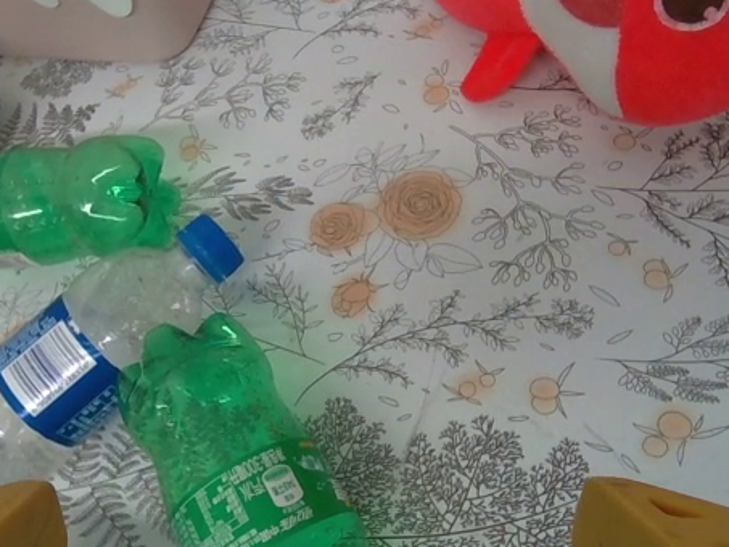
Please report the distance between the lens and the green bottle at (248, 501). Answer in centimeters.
Somewhere near 20.5 centimeters.

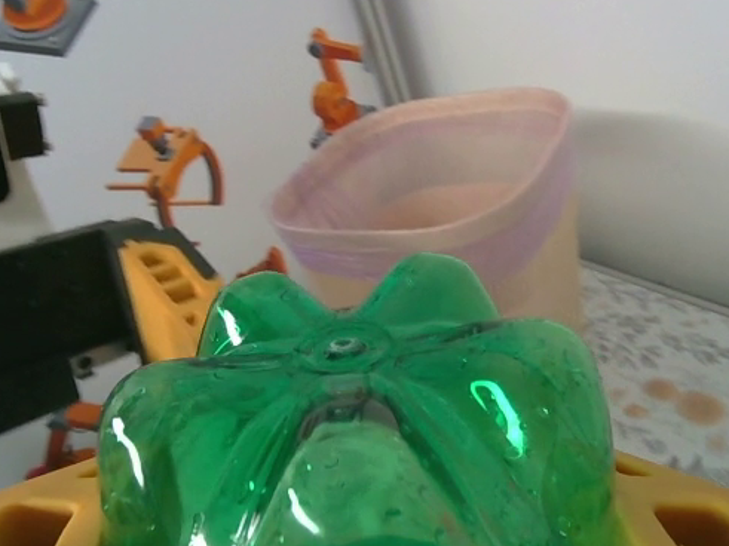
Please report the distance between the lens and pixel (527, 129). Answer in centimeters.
Somewhere near 56.6 centimeters.

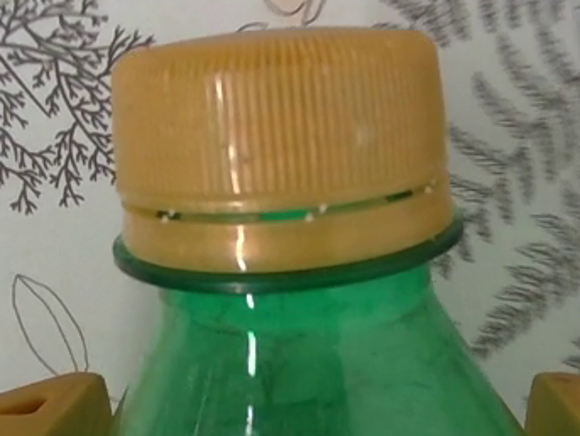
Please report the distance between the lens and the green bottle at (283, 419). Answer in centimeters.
Somewhere near 7.0 centimeters.

